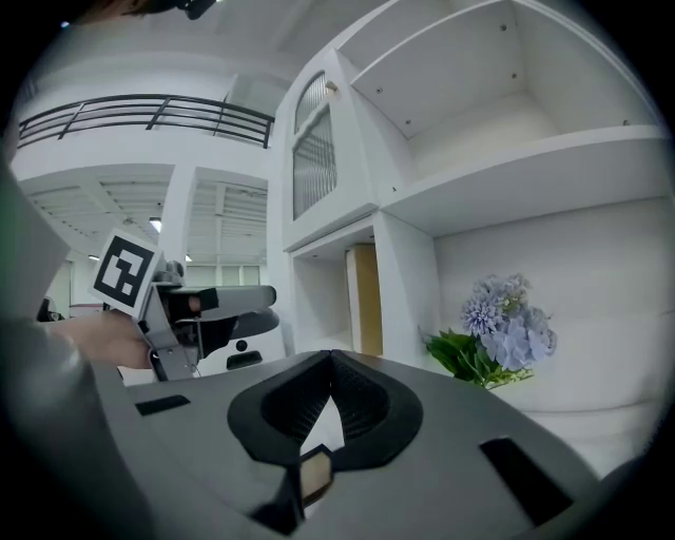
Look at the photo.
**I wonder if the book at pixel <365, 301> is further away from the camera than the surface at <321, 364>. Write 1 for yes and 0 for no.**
1

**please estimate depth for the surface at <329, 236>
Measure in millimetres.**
283 millimetres

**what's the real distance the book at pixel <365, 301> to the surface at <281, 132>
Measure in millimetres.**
1897 millimetres

